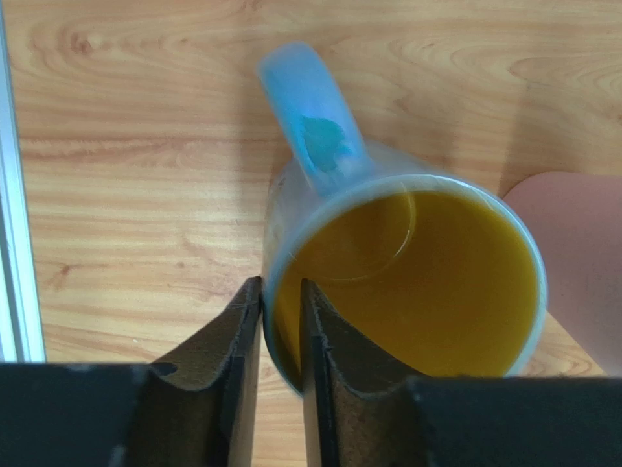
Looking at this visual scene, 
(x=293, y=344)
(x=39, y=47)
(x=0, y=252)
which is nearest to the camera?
(x=293, y=344)

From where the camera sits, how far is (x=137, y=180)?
0.728ft

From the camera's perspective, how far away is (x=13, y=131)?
0.213m

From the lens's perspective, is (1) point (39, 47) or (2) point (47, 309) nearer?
(1) point (39, 47)

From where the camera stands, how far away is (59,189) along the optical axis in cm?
22.0

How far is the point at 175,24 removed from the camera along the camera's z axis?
20.1 cm

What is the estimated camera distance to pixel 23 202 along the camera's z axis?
0.224m

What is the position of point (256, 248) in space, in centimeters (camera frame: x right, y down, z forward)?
(-3.1, 0.8, 23.8)

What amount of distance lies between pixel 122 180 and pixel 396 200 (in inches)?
5.76

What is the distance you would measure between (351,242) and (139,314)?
0.436 feet

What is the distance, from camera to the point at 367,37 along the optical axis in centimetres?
21.0

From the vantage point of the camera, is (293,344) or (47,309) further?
(47,309)

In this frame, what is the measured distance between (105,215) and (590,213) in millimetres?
229

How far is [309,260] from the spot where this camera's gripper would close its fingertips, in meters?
0.079

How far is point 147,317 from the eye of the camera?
246 millimetres

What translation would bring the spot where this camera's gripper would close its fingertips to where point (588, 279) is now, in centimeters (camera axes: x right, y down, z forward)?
(10.8, -0.4, 0.4)

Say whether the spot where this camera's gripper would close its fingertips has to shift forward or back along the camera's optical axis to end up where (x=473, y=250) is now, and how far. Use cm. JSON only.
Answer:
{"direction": "forward", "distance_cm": 2.2}

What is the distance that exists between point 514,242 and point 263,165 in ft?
0.432

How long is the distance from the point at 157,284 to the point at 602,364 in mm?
211

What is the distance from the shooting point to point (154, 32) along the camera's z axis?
201mm

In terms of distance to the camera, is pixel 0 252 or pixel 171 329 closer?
pixel 171 329

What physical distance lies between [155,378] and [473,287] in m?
0.155

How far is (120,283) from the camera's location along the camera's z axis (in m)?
0.239

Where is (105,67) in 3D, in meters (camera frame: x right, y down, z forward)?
(-0.103, -0.083, 0.204)

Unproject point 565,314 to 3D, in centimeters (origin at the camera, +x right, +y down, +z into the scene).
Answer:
(9.8, 3.1, 16.7)

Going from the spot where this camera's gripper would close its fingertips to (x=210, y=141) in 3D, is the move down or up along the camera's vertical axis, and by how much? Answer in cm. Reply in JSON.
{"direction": "up", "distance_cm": 6.9}

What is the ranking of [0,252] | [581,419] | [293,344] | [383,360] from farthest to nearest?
1. [0,252]
2. [293,344]
3. [383,360]
4. [581,419]
